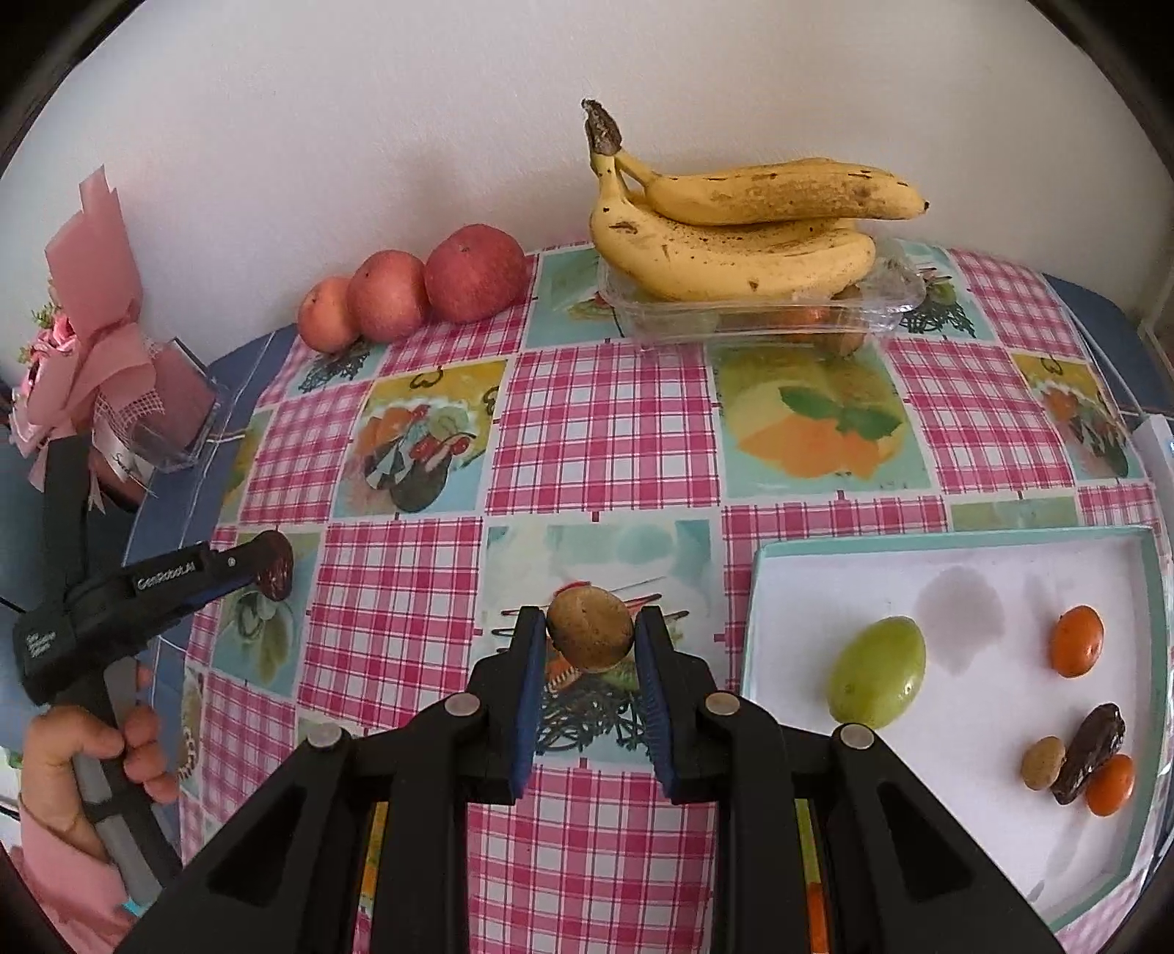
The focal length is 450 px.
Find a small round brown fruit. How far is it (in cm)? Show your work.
Location: (591, 646)
Edges: (570, 665), (607, 590)
Apparent size = √((607 − 570)² + (665 − 590)²) = 84 px
Actual size ≈ 2.2 cm
Depth = focal length × actual size ÷ apparent size = 450 × 2.2 ÷ 84 = 11.8 cm
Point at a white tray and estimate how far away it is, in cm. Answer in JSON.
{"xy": [954, 539], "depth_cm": 14.8}
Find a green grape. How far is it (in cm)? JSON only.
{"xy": [877, 682], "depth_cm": 12.7}
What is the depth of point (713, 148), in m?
0.241
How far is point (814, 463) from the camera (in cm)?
19.9
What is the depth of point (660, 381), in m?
0.246
